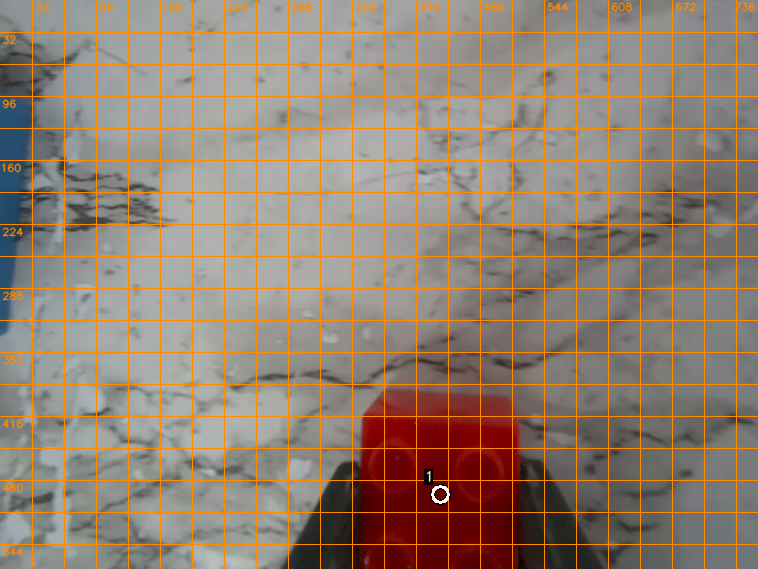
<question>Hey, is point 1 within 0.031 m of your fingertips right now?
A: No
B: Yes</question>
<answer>B</answer>
